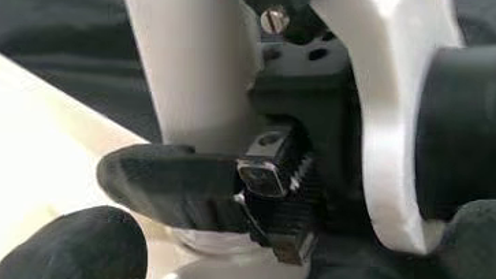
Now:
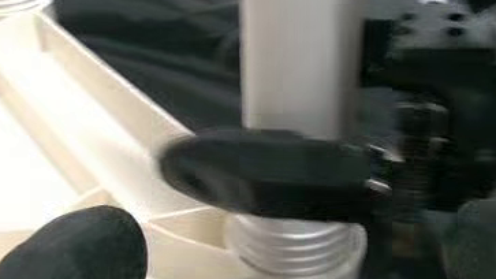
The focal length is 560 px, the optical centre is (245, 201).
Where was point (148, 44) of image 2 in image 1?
[97, 51]
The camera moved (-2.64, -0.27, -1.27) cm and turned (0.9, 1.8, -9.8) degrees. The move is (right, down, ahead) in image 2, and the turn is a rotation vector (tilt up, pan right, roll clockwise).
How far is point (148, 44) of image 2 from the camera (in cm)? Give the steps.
Match in image 1: (97, 51)
Lens distortion: small
With the camera's turn undone = (97, 51) rotated by (-0.9, -1.8, 9.8) degrees = (106, 35)
Shift in x = 106 - 148 = -42 px
Pixels from centre = 106 - 245 = -139 px
Depth = (focal length * move right - pixels from centre * move ahead) / shift = (560 * (-2.64) - (-139) * (-1.27)) / (-42) = (-1478.4 - 176.53) / (-42) = -1654.93 / (-42) = 39.4 cm
